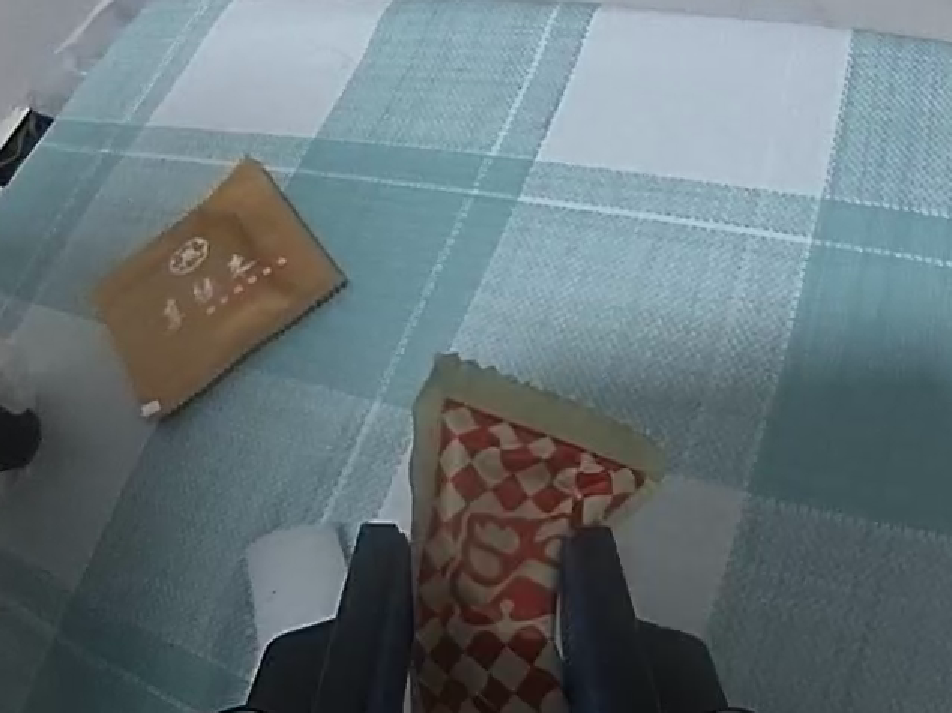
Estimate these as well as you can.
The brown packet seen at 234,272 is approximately 6.5cm in width.
